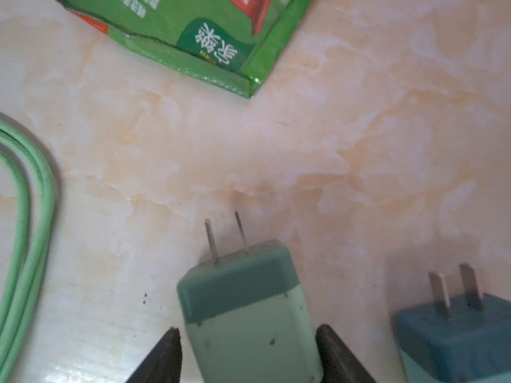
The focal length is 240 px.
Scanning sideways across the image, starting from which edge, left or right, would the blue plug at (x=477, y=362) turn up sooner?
right
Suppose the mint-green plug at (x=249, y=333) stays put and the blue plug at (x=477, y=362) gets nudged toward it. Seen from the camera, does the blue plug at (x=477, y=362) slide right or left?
left
